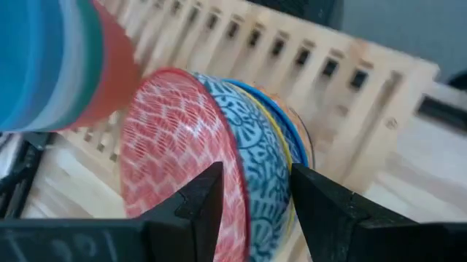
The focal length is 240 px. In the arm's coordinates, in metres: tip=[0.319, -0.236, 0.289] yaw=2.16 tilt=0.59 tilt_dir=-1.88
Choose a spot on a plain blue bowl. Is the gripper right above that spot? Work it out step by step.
Plain blue bowl: at (31, 19)
Where the gripper would land: (260, 172)
Error right in the image ≈ -0.158 m
Error up in the image ≈ 0.101 m
Image right, in the arm's axes = (cos(yaw), sin(yaw)) = (cos(2.16), sin(2.16)) = (-0.556, 0.831)
Image up, in the arm's axes = (-sin(yaw), cos(yaw)) = (-0.831, -0.556)
Move = error right × image right + error up × image up = -0.158 × (-0.556, 0.831) + 0.101 × (-0.831, -0.556) = (0.004, -0.187) m
Goal = tip + move = (0.319, -0.236) + (0.004, -0.187) = (0.323, -0.423) m
Length of the move = √(0.004² + (-0.187)²) = 0.187 m
Lined up (within 0.02 m)? 0.187 ≥ 0.02, so no
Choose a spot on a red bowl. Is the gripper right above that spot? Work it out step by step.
Red bowl: at (177, 137)
Where the gripper would land: (260, 172)
Error right in the image ≈ -0.048 m
Error up in the image ≈ 0.018 m
Image right, in the arm's axes = (cos(yaw), sin(yaw)) = (cos(2.16), sin(2.16)) = (-0.556, 0.831)
Image up, in the arm's axes = (-sin(yaw), cos(yaw)) = (-0.831, -0.556)
Move = error right × image right + error up × image up = -0.048 × (-0.556, 0.831) + 0.018 × (-0.831, -0.556) = (0.012, -0.050) m
Goal = tip + move = (0.319, -0.236) + (0.012, -0.050) = (0.331, -0.286) m
Length of the move = √(0.012² + (-0.050)²) = 0.051 m
Lined up (within 0.02 m)? 0.051 ≥ 0.02, so no
